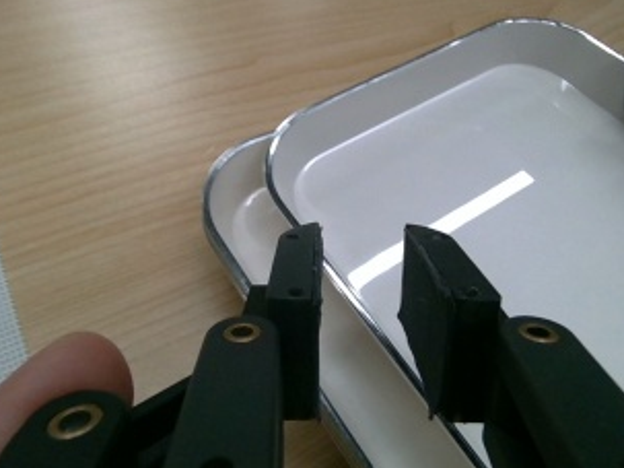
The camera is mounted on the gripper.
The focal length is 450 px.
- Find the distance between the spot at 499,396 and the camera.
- 6.9 cm
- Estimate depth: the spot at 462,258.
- 8.6 cm
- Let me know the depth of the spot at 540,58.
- 22.9 cm
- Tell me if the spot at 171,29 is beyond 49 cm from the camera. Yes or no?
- no
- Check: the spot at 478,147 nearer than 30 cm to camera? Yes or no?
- yes
